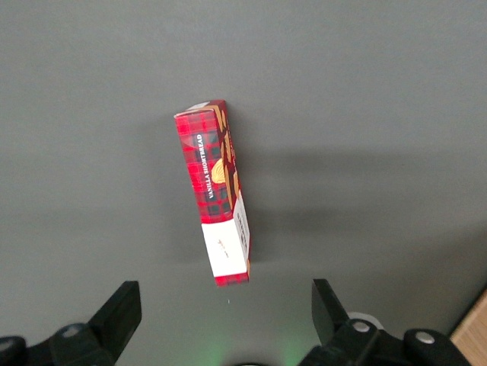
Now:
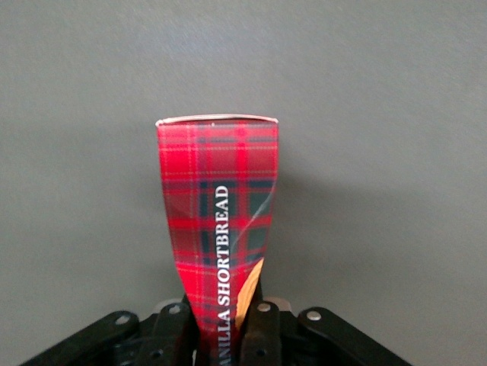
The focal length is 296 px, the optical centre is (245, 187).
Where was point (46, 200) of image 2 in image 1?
[132, 171]
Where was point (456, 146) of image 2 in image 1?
[335, 102]
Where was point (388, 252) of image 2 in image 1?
[313, 167]
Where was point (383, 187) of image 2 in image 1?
[300, 132]
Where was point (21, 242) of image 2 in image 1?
[125, 194]
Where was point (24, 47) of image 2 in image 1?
[111, 100]
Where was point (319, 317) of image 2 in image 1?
on the gripper
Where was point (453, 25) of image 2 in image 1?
[313, 41]
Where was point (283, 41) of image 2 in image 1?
[229, 69]
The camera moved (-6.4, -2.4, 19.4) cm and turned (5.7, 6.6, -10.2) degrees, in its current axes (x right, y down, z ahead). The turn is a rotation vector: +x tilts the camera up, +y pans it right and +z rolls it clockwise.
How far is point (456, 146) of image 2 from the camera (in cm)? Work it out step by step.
In image 1: (335, 102)
Lens distortion: small
Without the rotation = (335, 102) rotated by (-5.7, -6.6, 10.2) degrees = (308, 148)
Shift in x = 308 − 456 = -148 px
Pixels from centre = 308 − 245 = 63 px
Depth = (focal length × move right − pixels from centre × move ahead) ÷ shift = (296 × (-6.4) − 63 × 19.4) ÷ (-148) = (-1894.4 − 1222.2) ÷ (-148) = -3116.6 ÷ (-148) = 21.1 cm
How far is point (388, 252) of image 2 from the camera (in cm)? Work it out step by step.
In image 1: (313, 167)
Lens distortion: small
Without the rotation = (313, 167) rotated by (-5.7, -6.6, 10.2) degrees = (278, 206)
Shift in x = 278 − 388 = -110 px
Pixels from centre = 278 − 245 = 33 px
Depth = (focal length × move right − pixels from centre × move ahead) ÷ shift = (296 × (-6.4) − 33 × 19.4) ÷ (-110) = (-1894.4 − 640.2) ÷ (-110) = -2534.6 ÷ (-110) = 23.0 cm
